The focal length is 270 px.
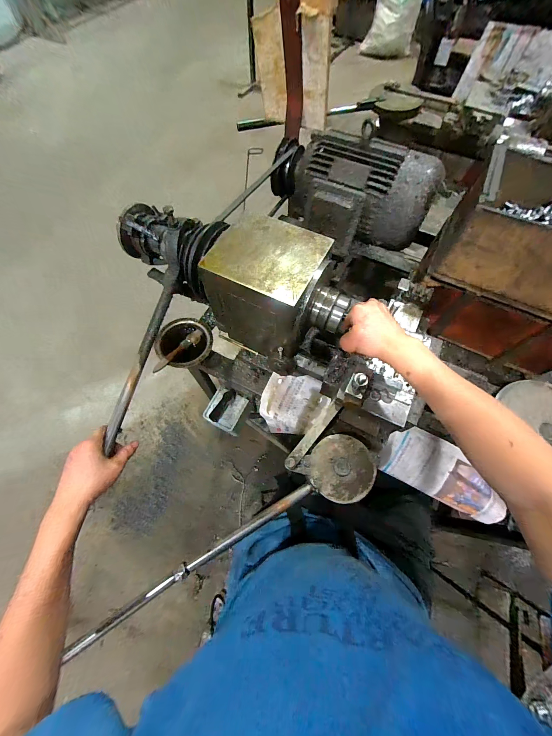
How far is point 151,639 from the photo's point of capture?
107.8 cm

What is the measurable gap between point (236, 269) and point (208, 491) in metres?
1.099

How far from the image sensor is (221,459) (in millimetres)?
1276

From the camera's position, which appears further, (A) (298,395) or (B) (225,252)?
(A) (298,395)

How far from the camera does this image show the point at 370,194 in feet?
1.885

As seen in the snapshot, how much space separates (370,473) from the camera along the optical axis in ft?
1.358

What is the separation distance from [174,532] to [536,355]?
4.528ft

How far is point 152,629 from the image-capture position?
1088mm

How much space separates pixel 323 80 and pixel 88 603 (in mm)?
1915

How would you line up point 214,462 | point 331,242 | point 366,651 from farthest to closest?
point 214,462, point 331,242, point 366,651

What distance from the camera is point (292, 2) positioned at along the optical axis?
548 mm

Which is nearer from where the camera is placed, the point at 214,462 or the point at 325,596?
the point at 325,596

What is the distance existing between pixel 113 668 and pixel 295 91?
6.474 feet

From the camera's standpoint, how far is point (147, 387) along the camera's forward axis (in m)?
1.390

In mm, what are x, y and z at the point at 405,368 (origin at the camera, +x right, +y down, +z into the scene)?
(168, 1, 351)

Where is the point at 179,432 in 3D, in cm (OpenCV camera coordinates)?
(-48.0, 32.2, 134.3)

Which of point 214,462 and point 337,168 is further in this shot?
point 214,462

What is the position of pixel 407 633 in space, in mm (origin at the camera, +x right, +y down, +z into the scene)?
(122, 246, 251)

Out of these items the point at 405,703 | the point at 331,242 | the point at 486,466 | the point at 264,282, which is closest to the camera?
the point at 405,703

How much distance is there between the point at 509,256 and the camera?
1.534ft

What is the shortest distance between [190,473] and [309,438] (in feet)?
3.335

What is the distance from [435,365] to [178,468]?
4.118 feet

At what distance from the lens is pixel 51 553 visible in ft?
1.026
